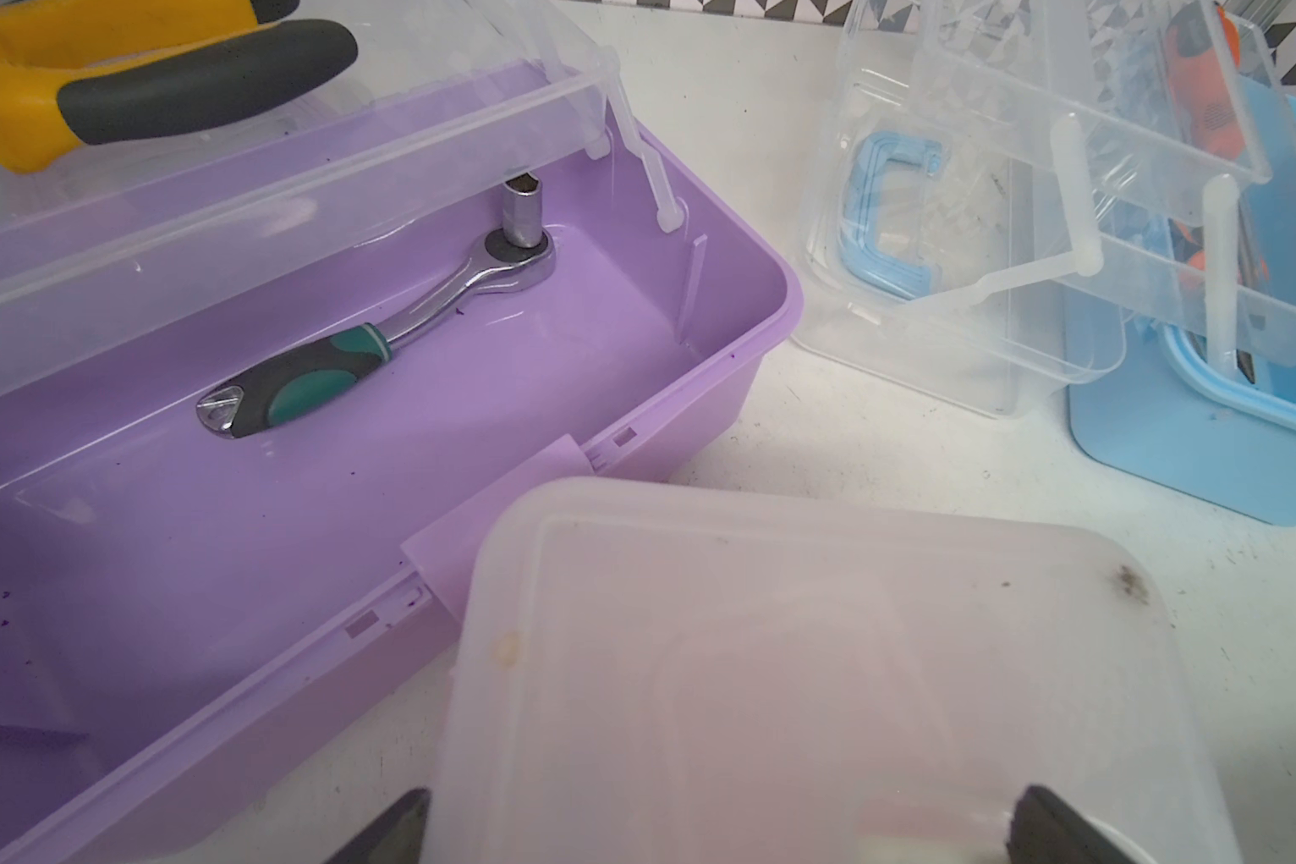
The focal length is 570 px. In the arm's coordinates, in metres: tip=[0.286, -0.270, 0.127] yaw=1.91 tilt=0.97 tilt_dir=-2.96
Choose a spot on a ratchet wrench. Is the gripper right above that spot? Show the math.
Ratchet wrench: at (368, 347)
Where the gripper would land: (610, 790)
Error right in the picture ≈ -0.109 m
Error up in the picture ≈ 0.152 m
Picture right, in the arm's axes = (cos(yaw), sin(yaw)) = (cos(1.91), sin(1.91)) = (-0.333, 0.943)
Picture up, in the arm's axes = (-sin(yaw), cos(yaw)) = (-0.943, -0.333)
Move = error right × picture right + error up × picture up = -0.109 × (-0.333, 0.943) + 0.152 × (-0.943, -0.333) = (-0.107, -0.153) m
Goal = tip + move = (0.286, -0.270) + (-0.107, -0.153) = (0.179, -0.423) m
Length of the move = √((-0.107)² + (-0.153)²) = 0.187 m
Lined up (within 0.02 m)? 0.187 ≥ 0.02, so no
